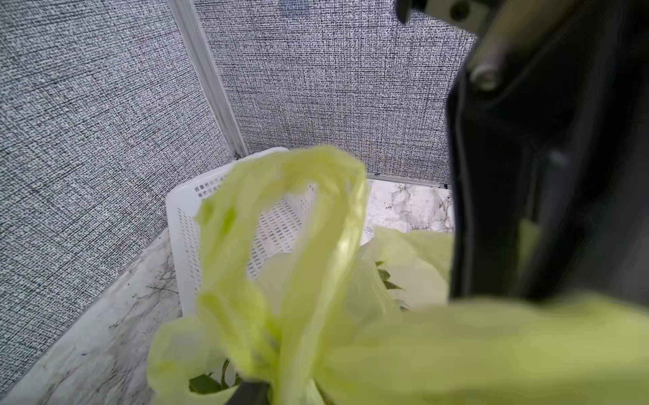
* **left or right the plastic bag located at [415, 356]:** right
